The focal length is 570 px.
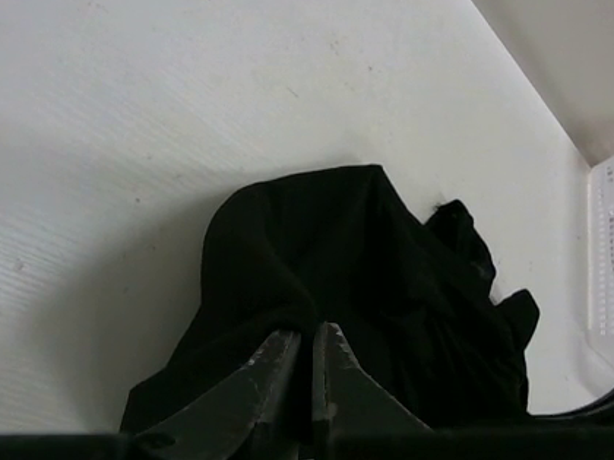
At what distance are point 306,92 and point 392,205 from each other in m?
0.09

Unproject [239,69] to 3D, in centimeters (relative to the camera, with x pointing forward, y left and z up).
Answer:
(34.7, 4.0, 9.5)

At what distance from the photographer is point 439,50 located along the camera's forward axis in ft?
1.76

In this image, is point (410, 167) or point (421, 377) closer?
point (421, 377)

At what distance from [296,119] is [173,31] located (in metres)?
0.10

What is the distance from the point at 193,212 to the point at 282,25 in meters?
0.15

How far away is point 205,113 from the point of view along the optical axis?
0.32 meters

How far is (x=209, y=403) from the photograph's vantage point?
0.09 metres

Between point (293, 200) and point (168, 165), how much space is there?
0.08 metres

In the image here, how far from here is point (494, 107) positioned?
1.992 feet

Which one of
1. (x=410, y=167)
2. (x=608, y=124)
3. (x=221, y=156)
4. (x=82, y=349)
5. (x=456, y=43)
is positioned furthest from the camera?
(x=608, y=124)

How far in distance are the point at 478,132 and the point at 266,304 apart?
1.250 feet

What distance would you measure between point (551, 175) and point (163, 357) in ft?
1.90

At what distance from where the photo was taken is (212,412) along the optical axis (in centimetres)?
8.5

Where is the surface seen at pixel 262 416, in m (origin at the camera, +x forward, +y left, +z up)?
(0.084, 0.007, -0.028)

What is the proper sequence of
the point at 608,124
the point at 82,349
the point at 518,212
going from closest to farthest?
the point at 82,349 < the point at 518,212 < the point at 608,124

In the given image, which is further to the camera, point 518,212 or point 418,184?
point 518,212

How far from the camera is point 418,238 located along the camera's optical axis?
40.8 centimetres

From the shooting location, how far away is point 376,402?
0.09 m

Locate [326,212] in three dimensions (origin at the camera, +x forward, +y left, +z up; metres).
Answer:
(0.356, -0.012, 0.011)

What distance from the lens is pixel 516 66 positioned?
0.67 m

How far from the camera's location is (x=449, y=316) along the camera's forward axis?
1.356 feet

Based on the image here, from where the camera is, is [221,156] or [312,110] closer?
[221,156]
